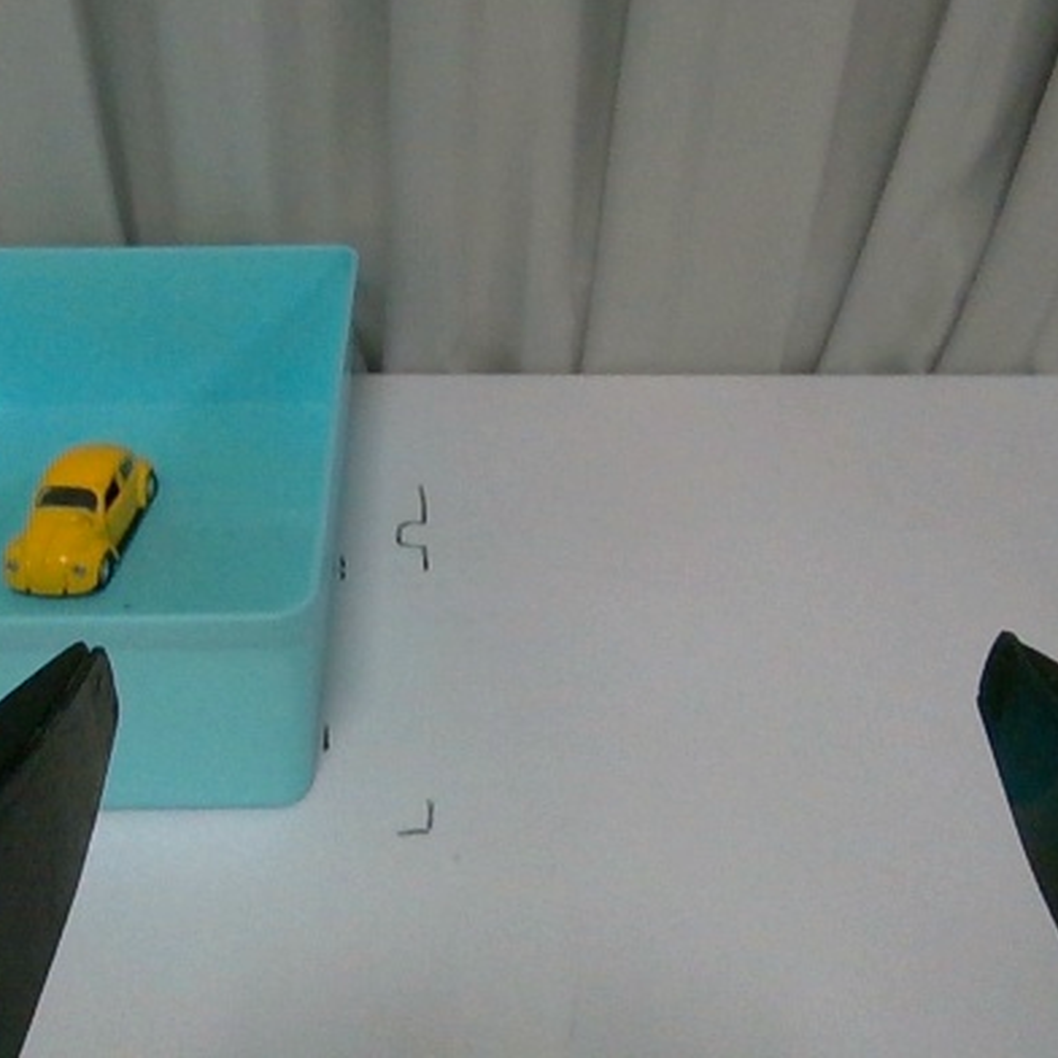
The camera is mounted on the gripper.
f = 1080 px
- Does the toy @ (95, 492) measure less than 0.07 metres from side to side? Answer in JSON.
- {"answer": true}
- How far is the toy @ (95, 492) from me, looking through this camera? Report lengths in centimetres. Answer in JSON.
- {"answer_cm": 49.0}
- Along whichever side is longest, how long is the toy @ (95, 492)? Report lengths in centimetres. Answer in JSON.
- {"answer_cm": 7.7}
